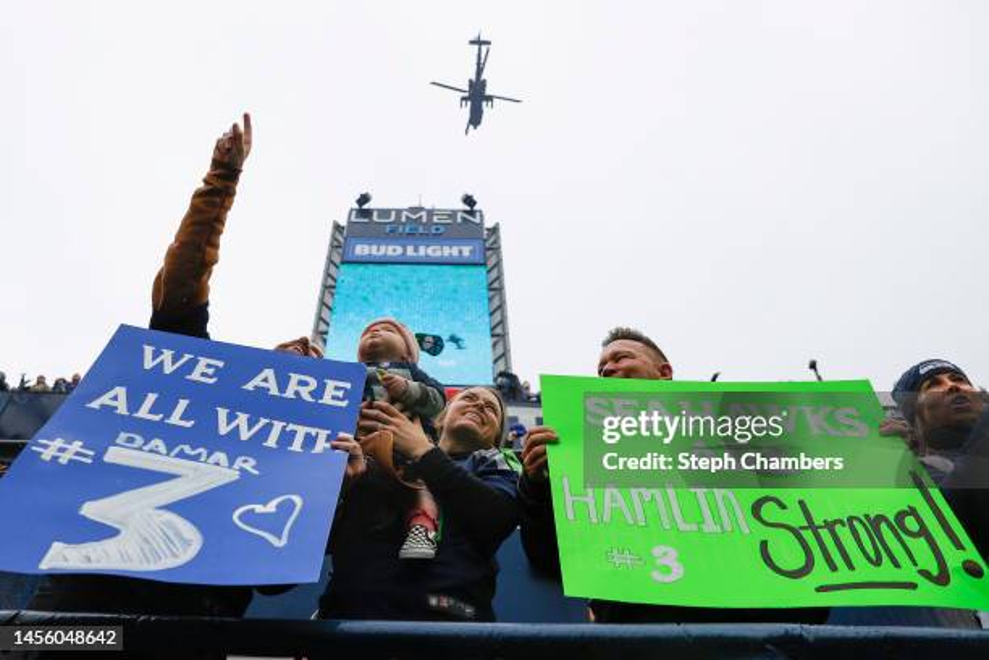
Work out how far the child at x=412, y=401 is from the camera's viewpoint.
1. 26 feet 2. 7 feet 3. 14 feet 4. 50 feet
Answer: 2. 7 feet
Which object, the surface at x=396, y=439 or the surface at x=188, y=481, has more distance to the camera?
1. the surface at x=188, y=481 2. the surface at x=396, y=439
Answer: 2. the surface at x=396, y=439
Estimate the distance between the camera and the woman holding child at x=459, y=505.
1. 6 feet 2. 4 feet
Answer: 1. 6 feet
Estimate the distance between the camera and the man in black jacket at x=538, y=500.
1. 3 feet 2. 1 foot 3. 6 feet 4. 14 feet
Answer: 3. 6 feet
